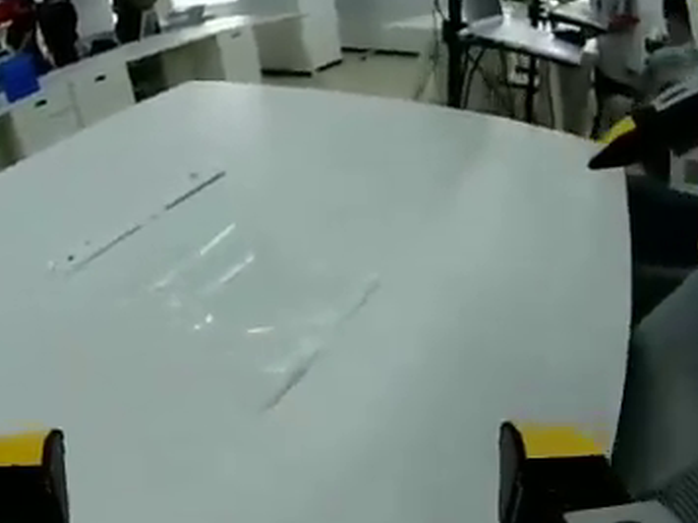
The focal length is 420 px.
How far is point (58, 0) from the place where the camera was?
2.927m

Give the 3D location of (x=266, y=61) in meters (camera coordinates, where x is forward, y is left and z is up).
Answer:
(4.195, 0.859, 2.221)

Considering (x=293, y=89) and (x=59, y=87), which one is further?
(x=59, y=87)

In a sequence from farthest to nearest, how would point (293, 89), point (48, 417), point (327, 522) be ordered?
1. point (293, 89)
2. point (48, 417)
3. point (327, 522)

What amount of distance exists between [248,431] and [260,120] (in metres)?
0.678

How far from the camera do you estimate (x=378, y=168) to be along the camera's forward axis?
60.6cm

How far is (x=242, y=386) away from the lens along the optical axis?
1.030ft

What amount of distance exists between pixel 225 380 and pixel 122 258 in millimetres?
240

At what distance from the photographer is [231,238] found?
474mm

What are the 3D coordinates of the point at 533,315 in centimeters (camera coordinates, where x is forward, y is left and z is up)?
(36.4, -17.6, -5.1)

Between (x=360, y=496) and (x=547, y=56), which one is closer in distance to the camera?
(x=360, y=496)

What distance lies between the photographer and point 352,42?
473.9 centimetres

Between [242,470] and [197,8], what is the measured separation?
203.68 inches

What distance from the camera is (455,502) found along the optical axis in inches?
9.29

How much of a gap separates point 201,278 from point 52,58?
170.82 inches

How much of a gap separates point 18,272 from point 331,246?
0.423 meters

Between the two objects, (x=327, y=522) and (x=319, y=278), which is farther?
(x=319, y=278)

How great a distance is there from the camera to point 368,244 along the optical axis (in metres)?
0.458

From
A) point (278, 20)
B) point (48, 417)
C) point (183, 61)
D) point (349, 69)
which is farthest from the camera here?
point (349, 69)

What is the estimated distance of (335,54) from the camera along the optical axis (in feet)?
14.429

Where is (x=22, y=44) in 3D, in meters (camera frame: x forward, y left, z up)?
(2.805, 3.206, 2.213)

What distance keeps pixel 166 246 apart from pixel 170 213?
0.082 m

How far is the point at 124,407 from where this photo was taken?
0.952 feet
